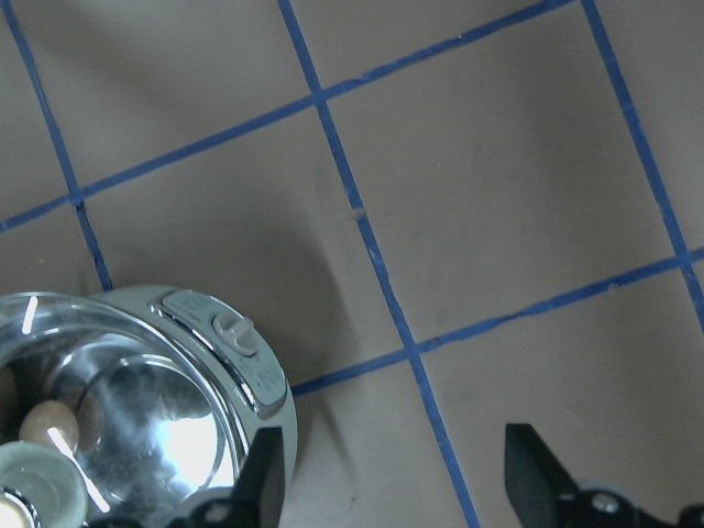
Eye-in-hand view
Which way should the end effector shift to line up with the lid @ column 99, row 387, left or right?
left
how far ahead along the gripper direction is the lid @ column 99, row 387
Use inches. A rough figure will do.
10
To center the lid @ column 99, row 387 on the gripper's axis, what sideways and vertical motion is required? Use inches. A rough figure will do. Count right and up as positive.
(-9, -3)
